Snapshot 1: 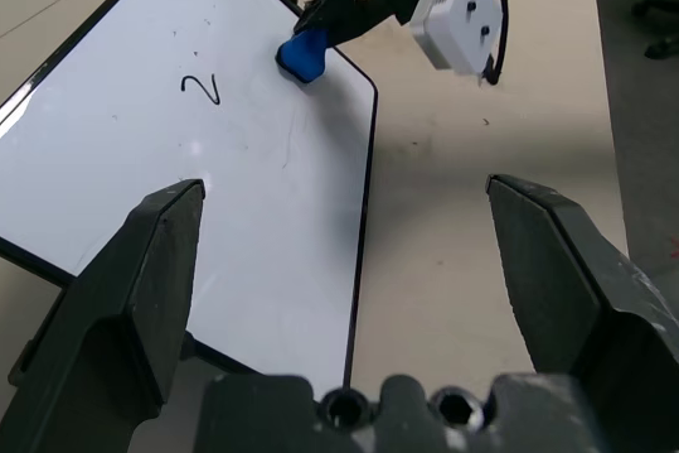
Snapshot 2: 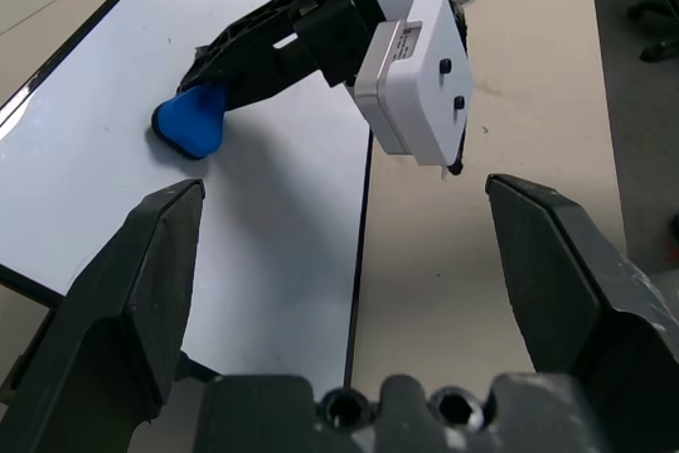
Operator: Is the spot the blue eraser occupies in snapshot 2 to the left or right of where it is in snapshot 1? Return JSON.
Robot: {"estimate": "left"}
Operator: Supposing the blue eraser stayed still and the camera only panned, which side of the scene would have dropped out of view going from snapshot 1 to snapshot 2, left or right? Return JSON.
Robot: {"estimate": "left"}
